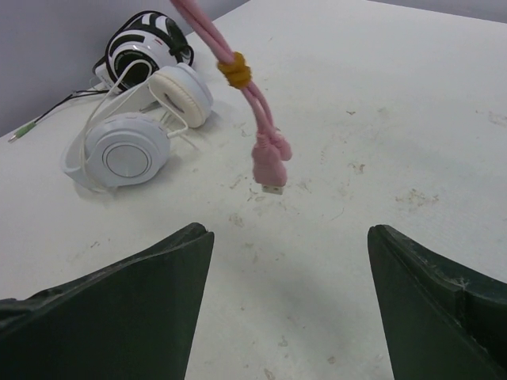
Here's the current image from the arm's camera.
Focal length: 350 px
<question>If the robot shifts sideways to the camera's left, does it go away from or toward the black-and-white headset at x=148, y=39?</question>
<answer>toward</answer>
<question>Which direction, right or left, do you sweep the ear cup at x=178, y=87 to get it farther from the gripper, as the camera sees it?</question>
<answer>left</answer>
